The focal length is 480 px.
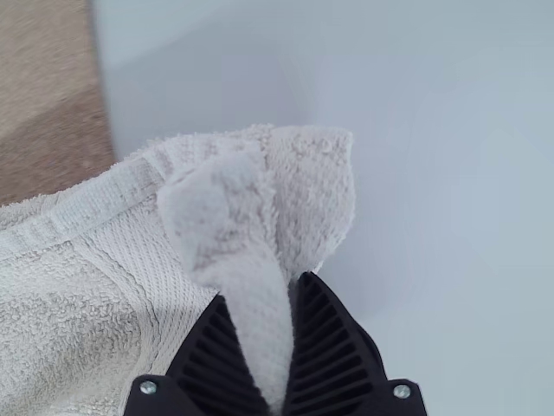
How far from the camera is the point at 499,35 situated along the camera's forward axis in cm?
13.0

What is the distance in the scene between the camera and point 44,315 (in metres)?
0.126

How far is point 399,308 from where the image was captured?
5.44 inches

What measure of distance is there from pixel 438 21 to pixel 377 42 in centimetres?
2.2

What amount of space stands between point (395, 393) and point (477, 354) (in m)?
0.060

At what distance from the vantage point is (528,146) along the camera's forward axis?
0.431 feet

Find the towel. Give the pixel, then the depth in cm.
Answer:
[96,303], 12.6 cm

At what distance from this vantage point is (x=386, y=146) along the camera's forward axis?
0.444 ft

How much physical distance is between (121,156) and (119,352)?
0.198ft

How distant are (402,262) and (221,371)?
6.4cm

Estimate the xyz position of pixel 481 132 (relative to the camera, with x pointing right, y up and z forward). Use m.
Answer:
(0.061, 0.026, 0.133)

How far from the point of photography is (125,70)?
14.0 centimetres

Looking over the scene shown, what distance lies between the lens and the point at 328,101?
0.136 meters

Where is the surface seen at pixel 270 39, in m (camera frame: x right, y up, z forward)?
(-0.004, 0.054, 0.136)

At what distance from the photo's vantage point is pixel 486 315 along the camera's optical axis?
0.136m
